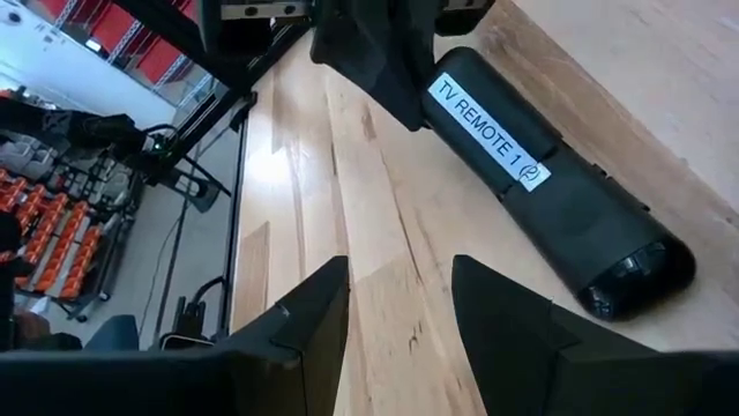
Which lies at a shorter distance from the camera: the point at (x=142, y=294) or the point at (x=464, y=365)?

the point at (x=464, y=365)

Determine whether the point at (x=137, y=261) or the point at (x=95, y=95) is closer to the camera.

the point at (x=137, y=261)

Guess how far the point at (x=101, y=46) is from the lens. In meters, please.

3.04 m

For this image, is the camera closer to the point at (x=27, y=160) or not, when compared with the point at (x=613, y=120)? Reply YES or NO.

NO

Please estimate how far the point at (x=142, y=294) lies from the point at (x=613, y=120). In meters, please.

2.83 m

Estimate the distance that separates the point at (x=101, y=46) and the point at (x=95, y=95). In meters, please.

0.45 m

